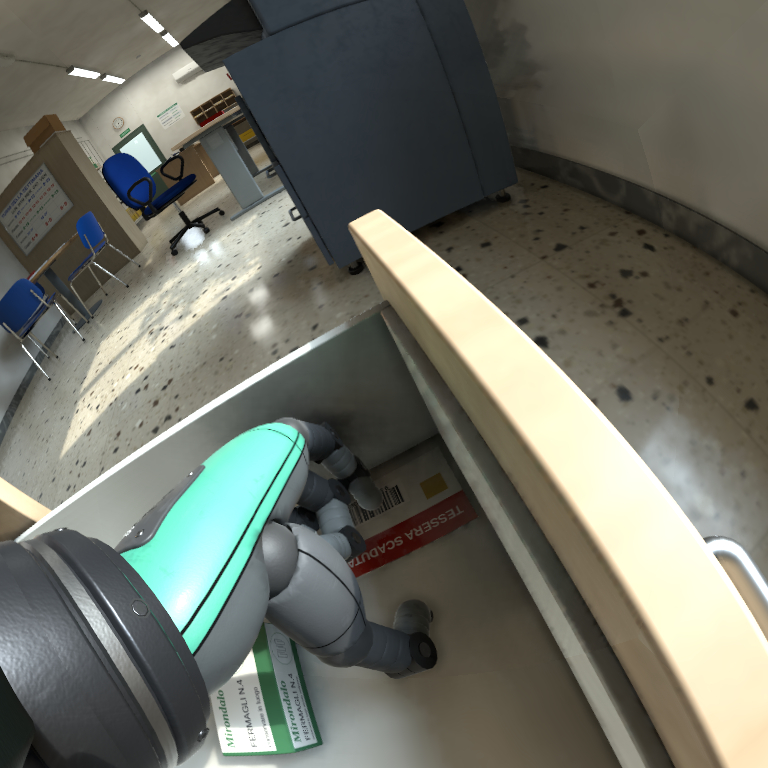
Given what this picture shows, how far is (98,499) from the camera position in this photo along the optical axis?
0.178m

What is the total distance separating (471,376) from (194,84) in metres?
10.020

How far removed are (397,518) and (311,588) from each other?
0.419 ft

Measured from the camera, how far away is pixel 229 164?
2.153 meters

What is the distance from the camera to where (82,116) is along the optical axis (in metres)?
5.164

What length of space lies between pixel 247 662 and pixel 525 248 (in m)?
1.058

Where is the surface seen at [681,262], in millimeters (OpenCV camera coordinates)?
(748, -305, 701)

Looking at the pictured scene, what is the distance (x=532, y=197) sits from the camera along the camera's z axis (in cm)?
111.5

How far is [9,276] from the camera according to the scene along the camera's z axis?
2.838 meters

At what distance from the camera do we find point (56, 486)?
3.836ft

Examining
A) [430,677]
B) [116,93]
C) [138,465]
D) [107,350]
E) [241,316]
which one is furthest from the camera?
[116,93]

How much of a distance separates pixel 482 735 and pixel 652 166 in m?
1.171

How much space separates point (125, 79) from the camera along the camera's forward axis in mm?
5051

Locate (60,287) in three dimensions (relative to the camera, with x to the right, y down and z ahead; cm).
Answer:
(-321.5, -95.9, 266.6)

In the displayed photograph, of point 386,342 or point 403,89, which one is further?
point 403,89

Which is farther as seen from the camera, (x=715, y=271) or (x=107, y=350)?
(x=107, y=350)

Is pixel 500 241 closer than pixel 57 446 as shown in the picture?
Yes

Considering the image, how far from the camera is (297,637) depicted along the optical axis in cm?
9.0

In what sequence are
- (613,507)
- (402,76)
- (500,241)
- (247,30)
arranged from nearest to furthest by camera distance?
(613,507), (247,30), (402,76), (500,241)

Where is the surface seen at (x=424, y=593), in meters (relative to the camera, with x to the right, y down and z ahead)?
(0.021, 0.110, 0.176)

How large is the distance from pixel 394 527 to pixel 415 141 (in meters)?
1.049

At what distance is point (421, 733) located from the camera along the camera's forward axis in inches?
4.95

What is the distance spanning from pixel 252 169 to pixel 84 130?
7.015 metres
